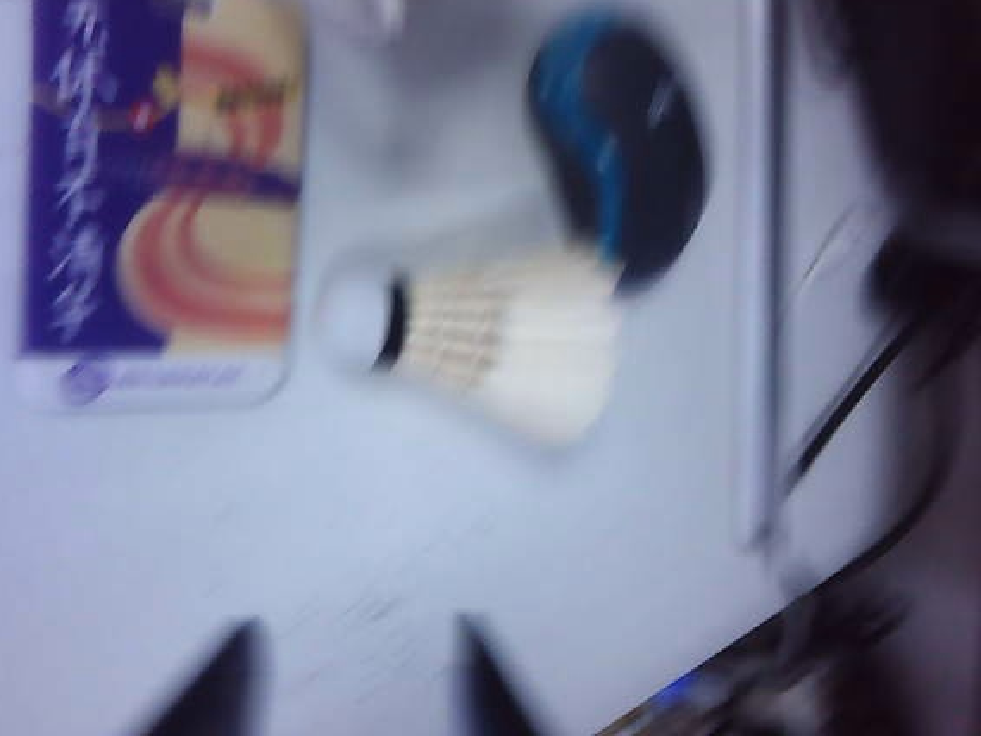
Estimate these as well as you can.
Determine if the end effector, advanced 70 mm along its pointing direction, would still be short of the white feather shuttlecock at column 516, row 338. Yes.
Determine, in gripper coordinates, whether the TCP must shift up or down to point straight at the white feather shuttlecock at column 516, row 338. Down.
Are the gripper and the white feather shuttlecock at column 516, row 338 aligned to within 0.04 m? No.
